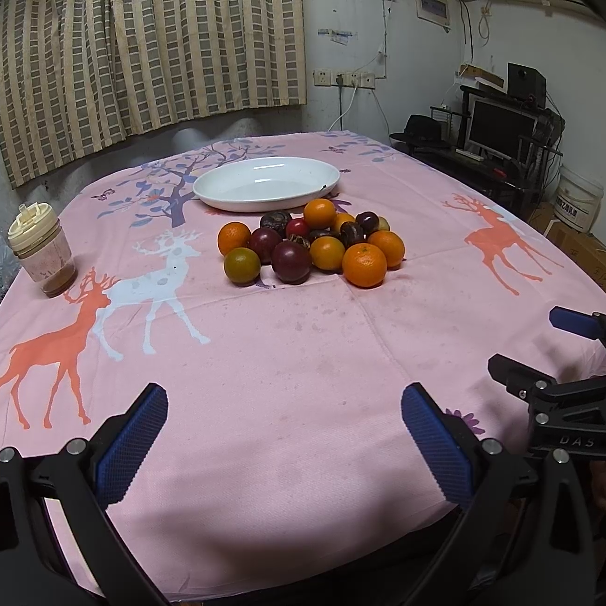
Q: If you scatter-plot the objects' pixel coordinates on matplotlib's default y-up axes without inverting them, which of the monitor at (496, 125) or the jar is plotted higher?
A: the jar
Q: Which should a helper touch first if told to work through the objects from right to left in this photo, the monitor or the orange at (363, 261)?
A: the monitor
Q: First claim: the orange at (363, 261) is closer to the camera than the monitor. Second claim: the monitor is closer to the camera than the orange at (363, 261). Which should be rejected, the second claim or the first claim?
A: the second claim
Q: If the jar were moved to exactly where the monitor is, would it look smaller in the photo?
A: yes
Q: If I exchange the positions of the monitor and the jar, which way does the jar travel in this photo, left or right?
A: right
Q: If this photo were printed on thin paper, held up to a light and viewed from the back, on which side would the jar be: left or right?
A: right
